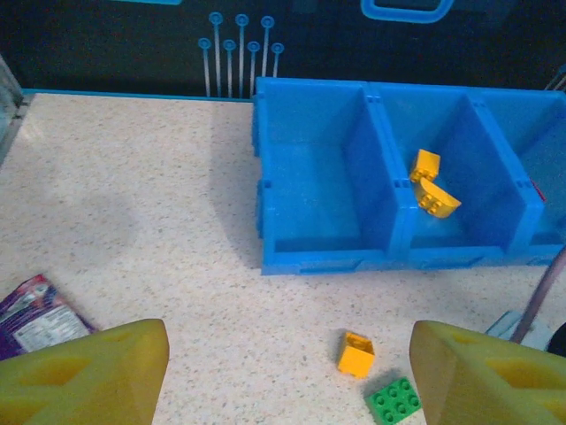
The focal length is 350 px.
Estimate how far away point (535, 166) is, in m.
0.538
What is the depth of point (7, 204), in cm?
43.2
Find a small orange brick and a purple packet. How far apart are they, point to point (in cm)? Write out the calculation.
Small orange brick: at (355, 354), depth ~ 35.8 cm
Purple packet: at (40, 314), depth ~ 34.2 cm
Offset in the image plane ~ 32.3 cm
Depth offset = 35.8 - 34.2 = 1.6 cm
Total distance = sqrt(offset in the image plane**2 + depth offset**2) = sqrt(32.3**2 + 1.6**2) = 32.3 cm
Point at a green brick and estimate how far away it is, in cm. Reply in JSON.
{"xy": [395, 400], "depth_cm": 34.7}
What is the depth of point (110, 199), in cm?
45.2
